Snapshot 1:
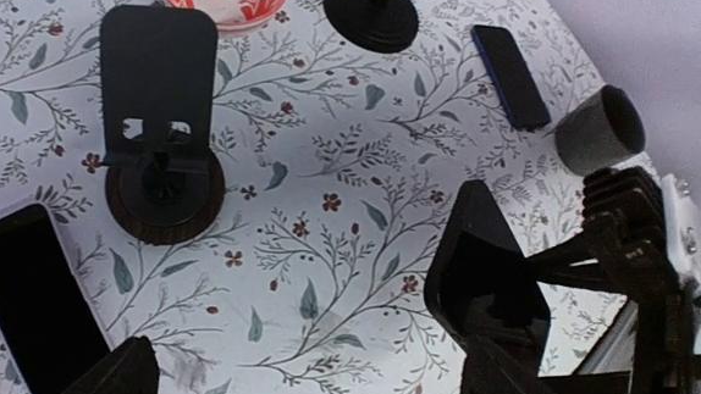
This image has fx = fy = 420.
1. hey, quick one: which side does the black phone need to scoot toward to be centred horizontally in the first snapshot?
right
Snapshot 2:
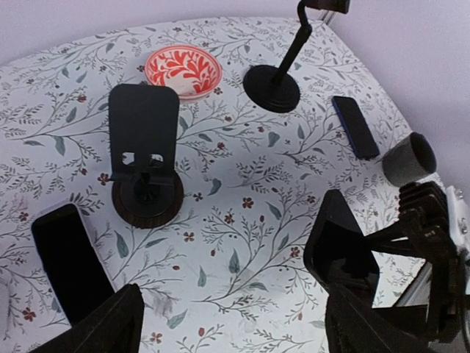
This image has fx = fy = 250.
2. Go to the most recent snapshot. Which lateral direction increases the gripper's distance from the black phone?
right
